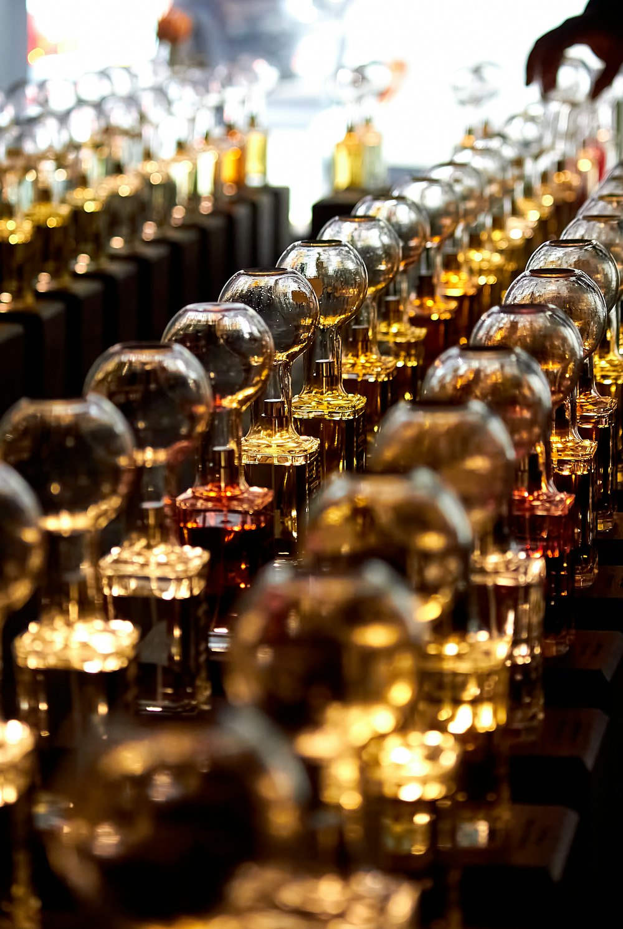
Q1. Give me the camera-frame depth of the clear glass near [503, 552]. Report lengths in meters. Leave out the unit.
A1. 1.47

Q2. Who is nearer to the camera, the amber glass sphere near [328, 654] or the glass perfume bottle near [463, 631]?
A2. amber glass sphere

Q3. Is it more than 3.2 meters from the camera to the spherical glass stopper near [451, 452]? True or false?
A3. false

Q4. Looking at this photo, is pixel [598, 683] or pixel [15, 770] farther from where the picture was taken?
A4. pixel [598, 683]

